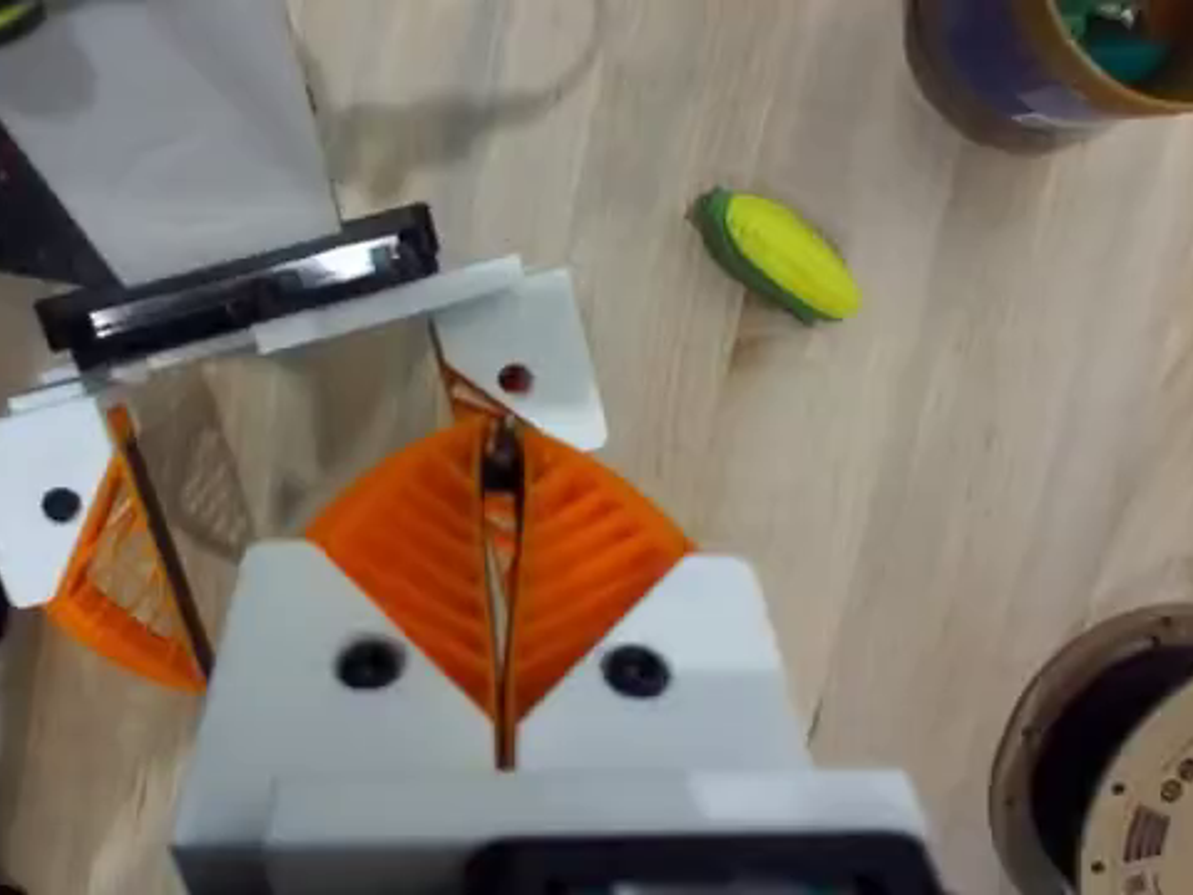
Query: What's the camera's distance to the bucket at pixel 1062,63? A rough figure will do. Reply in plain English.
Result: Somewhere near 361 millimetres.
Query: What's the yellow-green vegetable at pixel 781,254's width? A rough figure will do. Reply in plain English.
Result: Just about 40 millimetres.
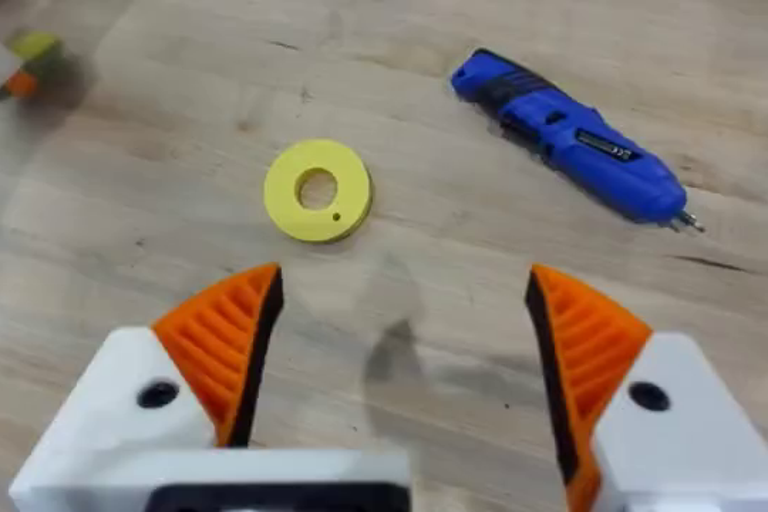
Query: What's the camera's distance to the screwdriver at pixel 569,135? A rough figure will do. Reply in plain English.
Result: Somewhere near 399 millimetres.
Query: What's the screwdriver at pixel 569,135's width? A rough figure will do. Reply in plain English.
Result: Just about 50 millimetres.
